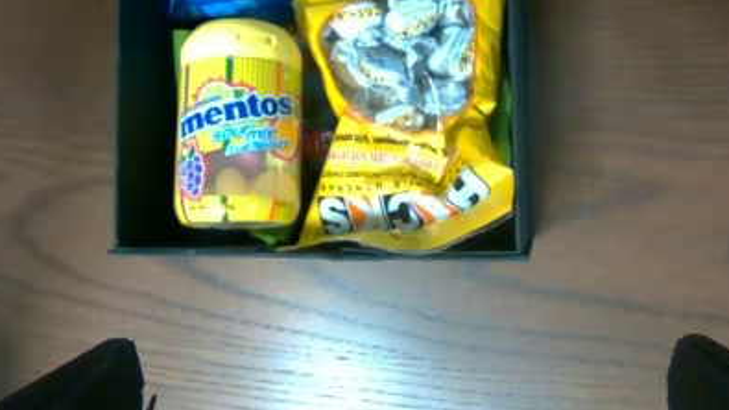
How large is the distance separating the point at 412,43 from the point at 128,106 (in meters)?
0.14

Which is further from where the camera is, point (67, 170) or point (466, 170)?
point (67, 170)

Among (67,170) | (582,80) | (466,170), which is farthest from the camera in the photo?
(67,170)

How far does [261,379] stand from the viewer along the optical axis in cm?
36.3

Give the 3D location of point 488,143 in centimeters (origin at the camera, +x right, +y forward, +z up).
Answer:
(5.6, 26.5, 2.8)

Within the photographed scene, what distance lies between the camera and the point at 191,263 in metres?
0.38

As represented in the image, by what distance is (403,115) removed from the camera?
275 millimetres

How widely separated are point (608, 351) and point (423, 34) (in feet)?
0.61

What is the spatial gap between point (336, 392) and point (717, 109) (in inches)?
9.97

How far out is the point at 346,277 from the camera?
1.136 feet

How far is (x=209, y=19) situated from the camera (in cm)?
33.4

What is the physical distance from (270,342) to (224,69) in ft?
0.56

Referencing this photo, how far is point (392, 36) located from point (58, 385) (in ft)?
0.75

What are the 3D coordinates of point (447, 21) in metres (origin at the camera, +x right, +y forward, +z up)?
(0.038, 0.268, 0.084)

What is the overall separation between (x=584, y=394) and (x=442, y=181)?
0.14 metres

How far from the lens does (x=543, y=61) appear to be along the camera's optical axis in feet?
1.02

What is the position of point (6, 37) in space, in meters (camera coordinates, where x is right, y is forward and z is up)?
(-0.245, 0.416, 0.115)

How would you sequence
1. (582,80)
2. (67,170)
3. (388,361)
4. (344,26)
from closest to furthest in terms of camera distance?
(344,26) < (582,80) < (388,361) < (67,170)

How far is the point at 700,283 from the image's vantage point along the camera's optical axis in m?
0.29

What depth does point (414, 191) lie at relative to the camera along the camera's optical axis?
26.9cm

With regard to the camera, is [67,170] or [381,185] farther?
[67,170]

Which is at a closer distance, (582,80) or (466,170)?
(466,170)

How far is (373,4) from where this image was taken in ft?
0.92
